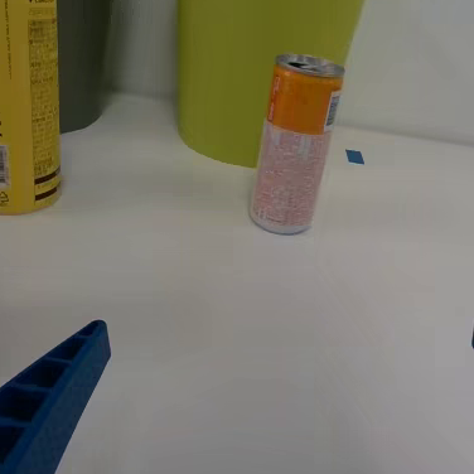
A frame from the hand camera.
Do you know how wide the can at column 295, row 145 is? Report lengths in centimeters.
Maybe 5.1 cm.
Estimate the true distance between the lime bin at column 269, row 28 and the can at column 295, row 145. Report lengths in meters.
I get 0.129 m.
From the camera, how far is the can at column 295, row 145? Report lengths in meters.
0.359 m, roughly.
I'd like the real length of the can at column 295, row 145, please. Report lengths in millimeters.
Estimated 139 mm.
